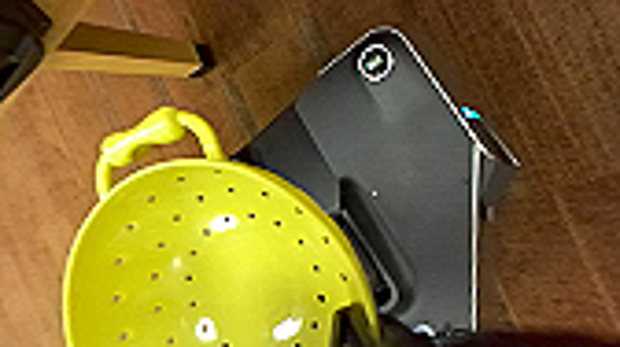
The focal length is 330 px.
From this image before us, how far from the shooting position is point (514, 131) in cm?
71.3

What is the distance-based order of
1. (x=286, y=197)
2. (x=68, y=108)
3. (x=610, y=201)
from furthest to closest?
(x=68, y=108) → (x=610, y=201) → (x=286, y=197)

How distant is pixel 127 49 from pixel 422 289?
0.828m

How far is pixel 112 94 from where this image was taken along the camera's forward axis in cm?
139.1

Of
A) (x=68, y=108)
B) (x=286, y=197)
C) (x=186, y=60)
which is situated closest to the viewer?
(x=286, y=197)

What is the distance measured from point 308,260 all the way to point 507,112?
71.6cm

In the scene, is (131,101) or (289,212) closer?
(289,212)

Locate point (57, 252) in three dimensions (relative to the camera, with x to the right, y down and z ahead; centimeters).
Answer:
(-153.5, 48.4, 202.5)

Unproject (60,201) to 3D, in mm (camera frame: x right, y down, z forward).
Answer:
(-1374, 153, 1841)

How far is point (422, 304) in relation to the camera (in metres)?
0.547

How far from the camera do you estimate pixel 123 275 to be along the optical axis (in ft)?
0.486

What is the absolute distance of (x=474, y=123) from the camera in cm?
50.6

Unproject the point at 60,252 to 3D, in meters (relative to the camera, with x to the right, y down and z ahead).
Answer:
(-1.495, 0.479, 2.002)

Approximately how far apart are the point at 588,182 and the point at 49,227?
2514mm

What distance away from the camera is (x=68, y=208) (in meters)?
1.814

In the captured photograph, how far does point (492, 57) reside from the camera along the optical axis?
703 millimetres

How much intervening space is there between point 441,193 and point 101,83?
1474mm

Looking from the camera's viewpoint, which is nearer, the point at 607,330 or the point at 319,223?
the point at 319,223

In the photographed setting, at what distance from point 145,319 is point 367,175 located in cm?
46.4

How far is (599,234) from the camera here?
0.689m

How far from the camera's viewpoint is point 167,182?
13.9 centimetres

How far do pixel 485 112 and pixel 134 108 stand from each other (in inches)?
49.12

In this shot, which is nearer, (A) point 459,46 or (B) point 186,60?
(A) point 459,46
